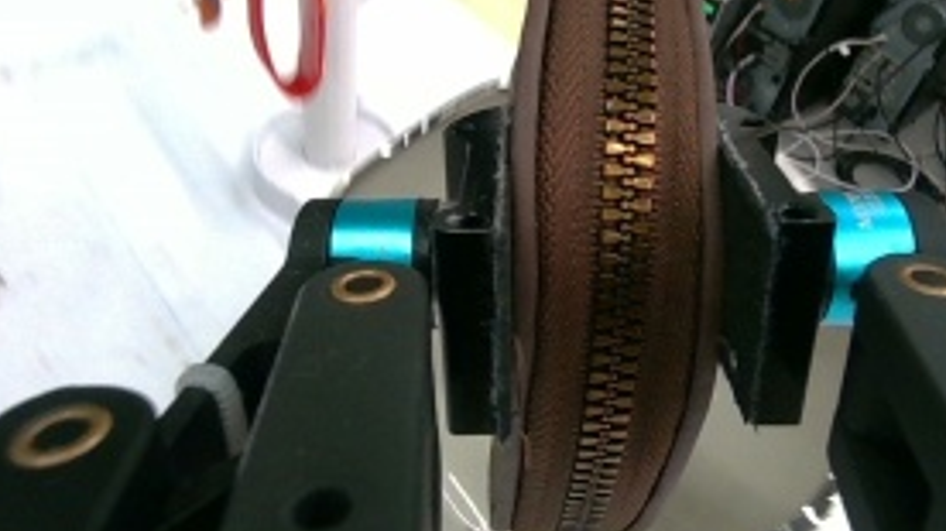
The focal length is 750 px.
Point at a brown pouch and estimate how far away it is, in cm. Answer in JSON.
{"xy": [611, 125], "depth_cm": 9.6}
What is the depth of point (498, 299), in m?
0.089
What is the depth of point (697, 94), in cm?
10.0
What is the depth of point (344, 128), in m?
0.278
